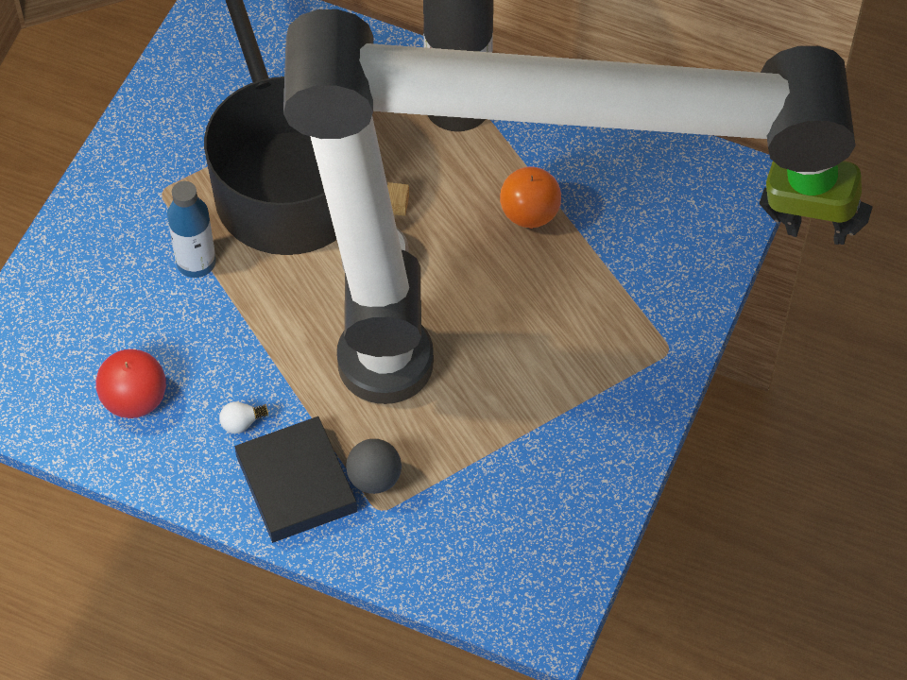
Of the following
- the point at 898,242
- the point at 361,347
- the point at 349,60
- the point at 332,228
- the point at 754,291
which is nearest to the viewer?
the point at 349,60

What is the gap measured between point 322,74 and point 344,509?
24.54 inches

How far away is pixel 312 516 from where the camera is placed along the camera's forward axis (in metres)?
2.63

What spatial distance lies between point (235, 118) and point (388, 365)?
0.41 m

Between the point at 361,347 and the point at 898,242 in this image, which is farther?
the point at 898,242

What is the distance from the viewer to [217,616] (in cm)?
340.3

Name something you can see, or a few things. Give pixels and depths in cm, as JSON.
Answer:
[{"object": "pot", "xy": [265, 162], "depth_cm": 292.7}, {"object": "box", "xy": [296, 479], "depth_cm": 265.6}]

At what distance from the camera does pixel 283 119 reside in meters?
2.93

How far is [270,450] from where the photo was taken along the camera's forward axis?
2677mm

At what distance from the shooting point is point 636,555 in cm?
345.9

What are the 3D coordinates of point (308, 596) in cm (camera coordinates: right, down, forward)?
(-22.1, 39.0, 342.1)

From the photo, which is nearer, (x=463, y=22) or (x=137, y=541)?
(x=463, y=22)

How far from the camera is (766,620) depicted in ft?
11.16

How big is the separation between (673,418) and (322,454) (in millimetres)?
429

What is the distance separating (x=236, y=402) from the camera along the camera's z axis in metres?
2.70

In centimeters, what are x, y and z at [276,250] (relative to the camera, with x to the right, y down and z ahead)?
(-22.5, -11.3, 284.9)

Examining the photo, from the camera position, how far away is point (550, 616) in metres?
2.60

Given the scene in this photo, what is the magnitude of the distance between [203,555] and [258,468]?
0.83 meters
